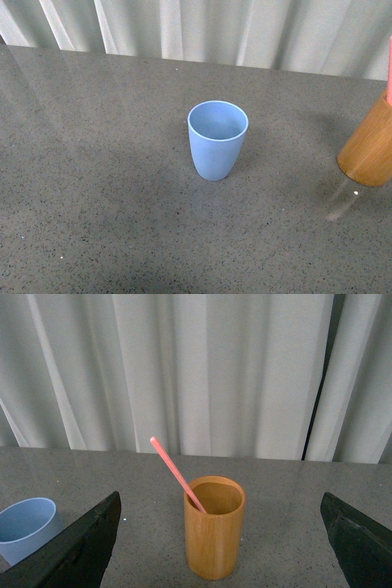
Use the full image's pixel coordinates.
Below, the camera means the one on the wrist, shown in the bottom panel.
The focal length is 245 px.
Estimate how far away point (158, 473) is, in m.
0.586
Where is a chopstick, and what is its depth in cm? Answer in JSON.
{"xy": [178, 474], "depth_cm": 31.0}
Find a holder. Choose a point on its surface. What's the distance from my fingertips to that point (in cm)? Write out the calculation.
Where the fingertips would meet: at (215, 498), depth: about 10.0 cm
Holder: at (214, 545), depth: about 31.5 cm
Forward = object depth - fingertip depth = 31.5 - 10.0 = 21.5 cm
Right of the fingertips: about 1.6 cm
Down from the fingertips: about 10.8 cm
Straight-line distance = sqrt(forward^2 + right^2 + down^2) = sqrt(21.5^2 + 1.6^2 + 10.8^2) = 24.1 cm
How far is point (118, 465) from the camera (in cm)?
62.1
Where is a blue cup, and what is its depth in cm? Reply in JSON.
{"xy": [24, 527], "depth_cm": 36.3}
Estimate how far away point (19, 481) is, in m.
0.576
